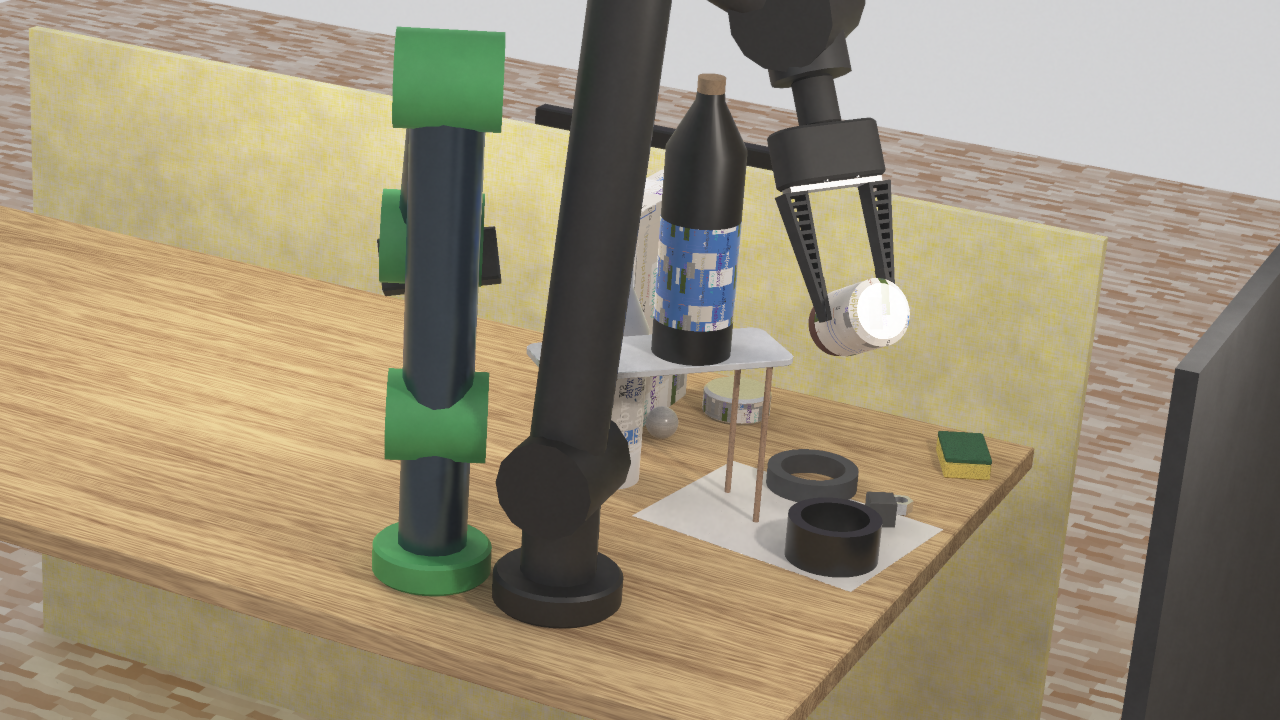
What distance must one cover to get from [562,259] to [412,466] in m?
0.294

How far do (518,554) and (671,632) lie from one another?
188 mm

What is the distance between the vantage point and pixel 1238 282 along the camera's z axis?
6282 millimetres

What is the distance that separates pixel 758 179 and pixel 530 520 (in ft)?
3.089

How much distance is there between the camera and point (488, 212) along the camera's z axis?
3462 mm

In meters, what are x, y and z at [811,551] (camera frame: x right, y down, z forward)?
(0.185, 0.207, 2.628)

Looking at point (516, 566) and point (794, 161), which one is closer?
point (794, 161)

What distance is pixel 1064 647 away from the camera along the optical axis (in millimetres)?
4290

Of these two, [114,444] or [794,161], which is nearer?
[794,161]

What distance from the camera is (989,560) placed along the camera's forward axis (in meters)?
3.277

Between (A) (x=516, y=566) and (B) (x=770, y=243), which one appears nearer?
(A) (x=516, y=566)

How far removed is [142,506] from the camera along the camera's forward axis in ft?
8.808

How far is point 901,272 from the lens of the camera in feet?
10.523

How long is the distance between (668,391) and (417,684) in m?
0.947

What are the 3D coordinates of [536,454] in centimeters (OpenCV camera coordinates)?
(-10.3, 9.4, 242.5)

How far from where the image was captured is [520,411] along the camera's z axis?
3.014 m

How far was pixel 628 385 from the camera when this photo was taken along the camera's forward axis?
9.079 ft
